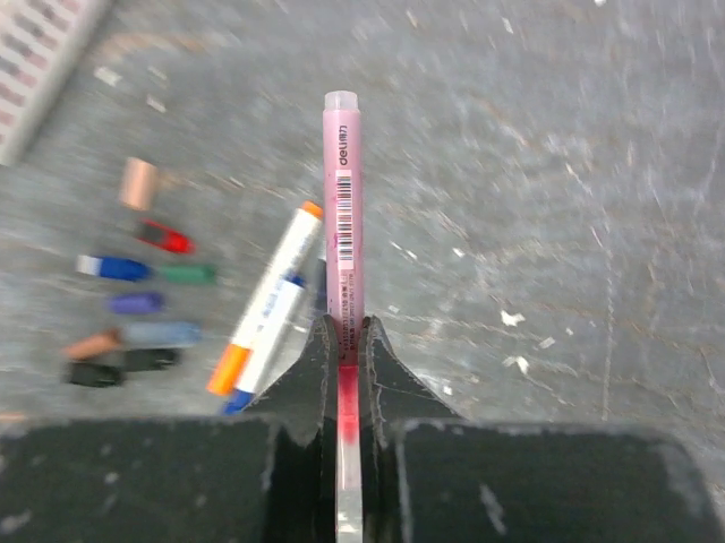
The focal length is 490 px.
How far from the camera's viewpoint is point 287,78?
0.317 meters

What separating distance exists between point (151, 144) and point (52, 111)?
0.086m

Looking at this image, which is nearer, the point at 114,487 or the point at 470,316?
the point at 114,487

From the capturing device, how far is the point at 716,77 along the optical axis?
275mm

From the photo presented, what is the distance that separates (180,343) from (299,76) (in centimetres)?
18.4

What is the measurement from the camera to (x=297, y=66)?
318 mm

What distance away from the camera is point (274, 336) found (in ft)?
0.917

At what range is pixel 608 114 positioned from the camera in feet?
0.920

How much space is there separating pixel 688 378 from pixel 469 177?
0.155m

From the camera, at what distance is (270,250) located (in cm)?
29.7

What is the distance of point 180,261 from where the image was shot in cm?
30.5

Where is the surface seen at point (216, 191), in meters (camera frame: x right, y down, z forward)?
(-0.093, -0.051, 0.310)

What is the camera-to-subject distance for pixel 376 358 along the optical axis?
0.107 meters

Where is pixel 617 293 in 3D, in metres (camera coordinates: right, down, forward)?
(0.136, 0.012, 0.262)

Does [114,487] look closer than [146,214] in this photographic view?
Yes

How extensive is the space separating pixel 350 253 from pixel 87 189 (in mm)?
263

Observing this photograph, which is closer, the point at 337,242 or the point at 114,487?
the point at 114,487
